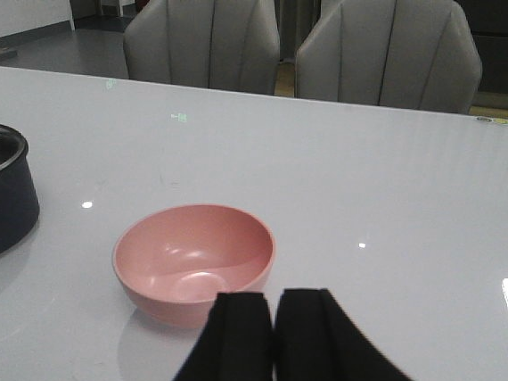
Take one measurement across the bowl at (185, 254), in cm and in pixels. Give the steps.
True size ≈ 13.3 cm
Edge pixels: (130, 297), (258, 219)
Apparent size = √((258 − 130)² + (297 − 219)²) = 150 px
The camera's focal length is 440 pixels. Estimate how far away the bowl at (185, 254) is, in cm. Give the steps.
Distance from the camera = focal length × true size ÷ apparent size = 440 × 13.3 ÷ 150 = 39.0 cm
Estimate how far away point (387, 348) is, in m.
0.357
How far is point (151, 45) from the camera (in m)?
1.305
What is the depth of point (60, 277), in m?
0.415
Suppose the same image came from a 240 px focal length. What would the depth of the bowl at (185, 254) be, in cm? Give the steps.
Distance from the camera = focal length × true size ÷ apparent size = 240 × 13.3 ÷ 150 = 21.3 cm
